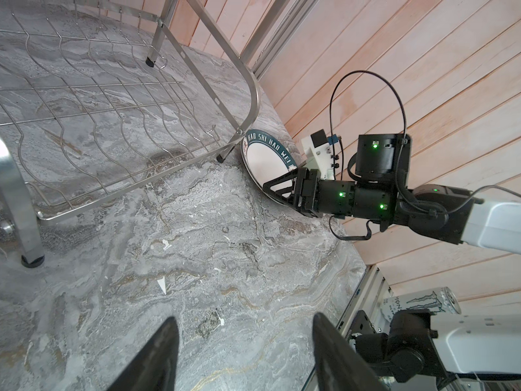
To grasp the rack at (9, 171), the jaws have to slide left.
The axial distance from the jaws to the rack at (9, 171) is 6 cm.
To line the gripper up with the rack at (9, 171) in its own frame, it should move 13 cm to the left and 5 cm up.
